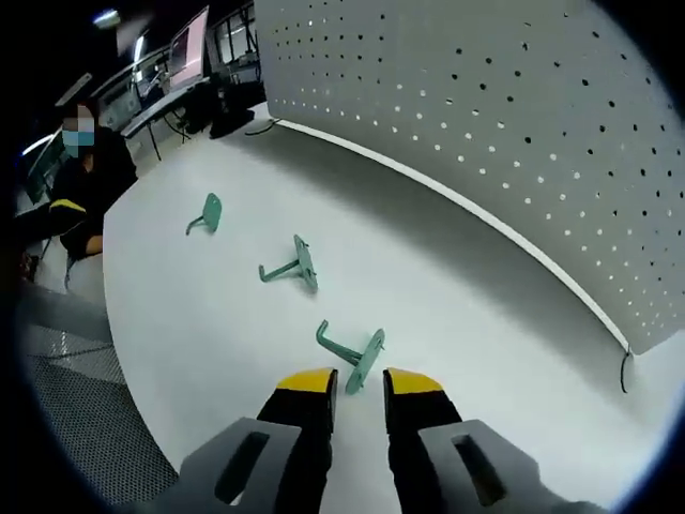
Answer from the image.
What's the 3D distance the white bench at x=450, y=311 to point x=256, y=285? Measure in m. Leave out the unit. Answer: 0.150
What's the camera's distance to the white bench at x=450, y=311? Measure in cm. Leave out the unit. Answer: 15.5
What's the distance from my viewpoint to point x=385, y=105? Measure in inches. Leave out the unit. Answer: 7.6
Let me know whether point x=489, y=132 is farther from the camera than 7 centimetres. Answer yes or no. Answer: yes
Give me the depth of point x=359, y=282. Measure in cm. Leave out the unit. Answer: 16.8
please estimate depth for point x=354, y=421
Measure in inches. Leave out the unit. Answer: 4.5
